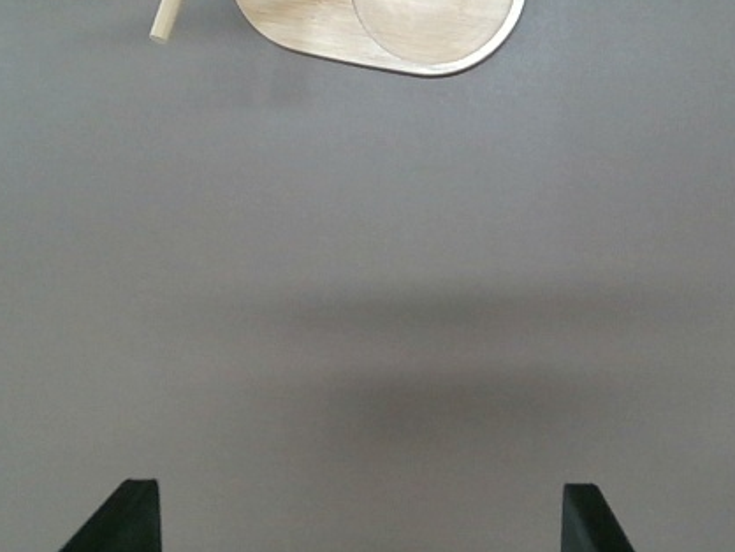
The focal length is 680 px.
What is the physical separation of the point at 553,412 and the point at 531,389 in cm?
2.4

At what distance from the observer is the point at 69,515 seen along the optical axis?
600 mm

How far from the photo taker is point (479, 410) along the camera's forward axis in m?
0.53

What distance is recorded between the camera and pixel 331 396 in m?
0.55

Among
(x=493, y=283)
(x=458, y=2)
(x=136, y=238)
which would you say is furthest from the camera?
(x=136, y=238)

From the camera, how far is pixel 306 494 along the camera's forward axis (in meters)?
0.57

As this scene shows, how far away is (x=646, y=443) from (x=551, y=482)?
0.08m

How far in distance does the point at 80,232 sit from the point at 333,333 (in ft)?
0.71

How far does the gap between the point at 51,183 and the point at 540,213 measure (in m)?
0.38

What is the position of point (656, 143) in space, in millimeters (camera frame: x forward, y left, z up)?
(478, -210, 96)

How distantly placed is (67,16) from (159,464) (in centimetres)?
36.4

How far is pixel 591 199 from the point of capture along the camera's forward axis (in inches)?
19.38

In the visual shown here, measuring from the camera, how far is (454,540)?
555 millimetres

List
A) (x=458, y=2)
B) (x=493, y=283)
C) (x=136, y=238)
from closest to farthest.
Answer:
(x=458, y=2) → (x=493, y=283) → (x=136, y=238)

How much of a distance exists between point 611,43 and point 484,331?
0.23 metres

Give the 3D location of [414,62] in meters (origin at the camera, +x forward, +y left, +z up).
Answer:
(0.486, -0.034, 0.155)

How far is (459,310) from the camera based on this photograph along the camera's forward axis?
0.52m

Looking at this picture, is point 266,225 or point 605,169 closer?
point 605,169

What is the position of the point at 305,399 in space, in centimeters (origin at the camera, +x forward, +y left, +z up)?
(55.1, 4.9, -9.8)

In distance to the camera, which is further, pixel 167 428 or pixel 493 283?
pixel 167 428

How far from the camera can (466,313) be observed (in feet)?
1.71

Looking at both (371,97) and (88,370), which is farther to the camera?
(88,370)

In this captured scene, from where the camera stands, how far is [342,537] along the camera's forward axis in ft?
1.86
